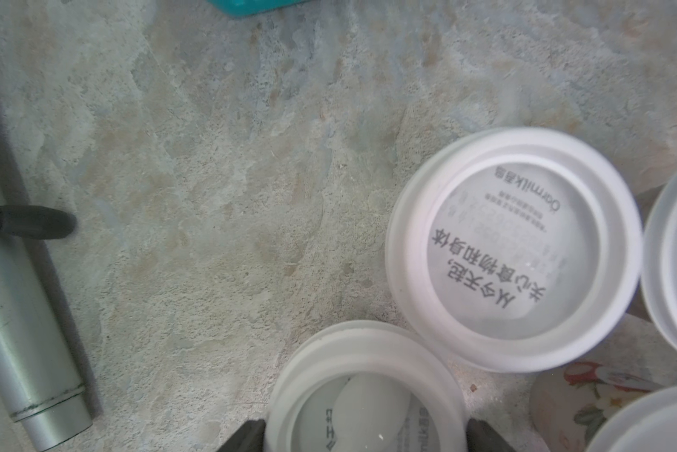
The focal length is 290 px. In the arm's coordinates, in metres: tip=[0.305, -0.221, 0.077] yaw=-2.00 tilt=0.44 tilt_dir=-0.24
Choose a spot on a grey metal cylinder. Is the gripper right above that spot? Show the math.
Grey metal cylinder: at (43, 412)
Going straight down, the gripper lands at: (369, 428)
Error right in the picture ≈ -0.186 m
Error up in the picture ≈ -0.026 m (as if seen from straight overhead; perspective puts the point's pixel above the landing spot)
Picture right, in the arm's axes = (cos(yaw), sin(yaw)) = (cos(-2.00), sin(-2.00)) = (-0.416, -0.909)
Picture up, in the arm's axes = (-sin(yaw), cos(yaw)) = (0.909, -0.416)
Move = error right * picture right + error up * picture up = -0.186 * (-0.416, -0.909) + (-0.026) * (0.909, -0.416) = (0.054, 0.180) m
Goal = tip + move = (0.305, -0.221) + (0.054, 0.180) = (0.359, -0.041) m
Length of the move = sqrt(0.054^2 + 0.180^2) = 0.188 m
Lined up (within 0.02 m)? 0.188 >= 0.02, so no
